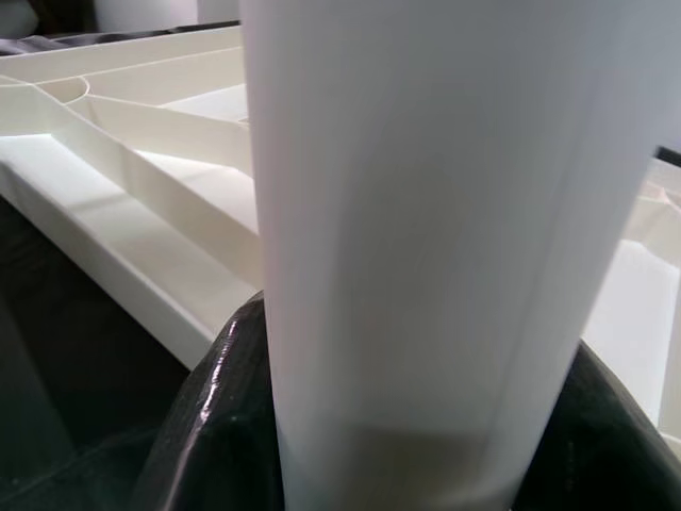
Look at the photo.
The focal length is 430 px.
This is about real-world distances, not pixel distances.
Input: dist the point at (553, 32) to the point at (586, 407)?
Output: Around 46mm.
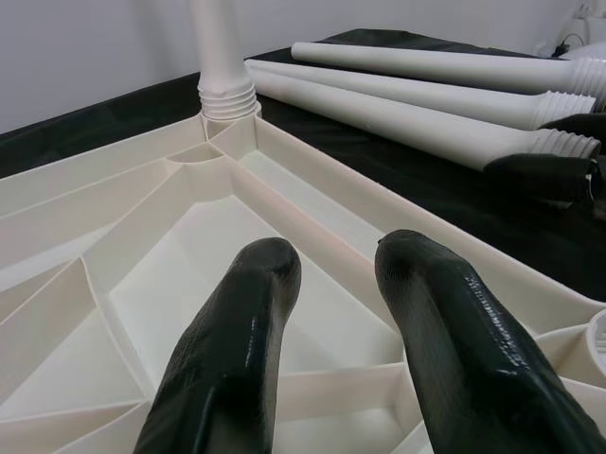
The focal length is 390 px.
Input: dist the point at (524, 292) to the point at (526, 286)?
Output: Around 4mm.
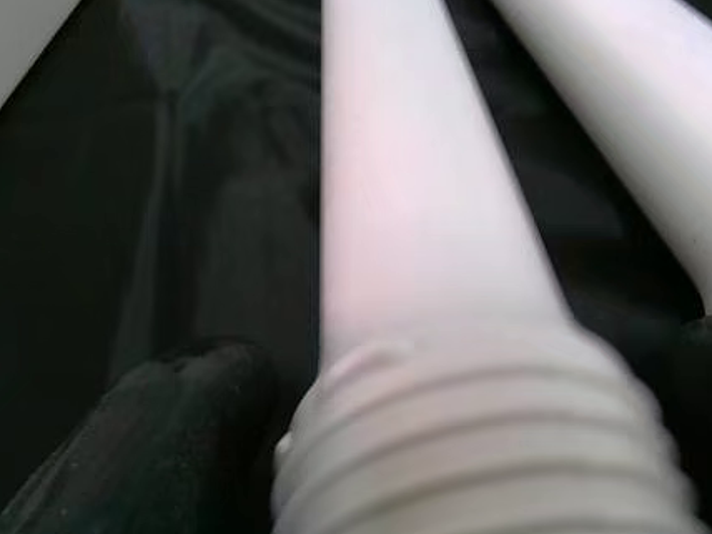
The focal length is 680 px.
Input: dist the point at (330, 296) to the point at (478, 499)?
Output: Around 42mm.
